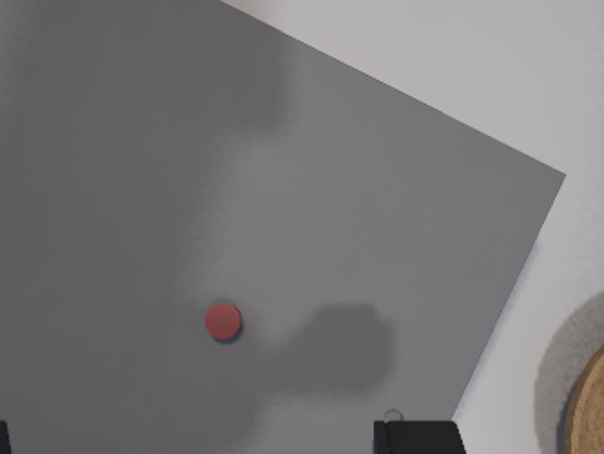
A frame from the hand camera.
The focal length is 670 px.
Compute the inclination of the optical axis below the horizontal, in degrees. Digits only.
83
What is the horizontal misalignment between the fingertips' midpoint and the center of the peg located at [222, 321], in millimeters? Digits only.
21
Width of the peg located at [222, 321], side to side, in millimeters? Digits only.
10
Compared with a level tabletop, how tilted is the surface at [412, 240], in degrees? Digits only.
0
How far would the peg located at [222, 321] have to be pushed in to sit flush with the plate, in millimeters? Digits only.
6
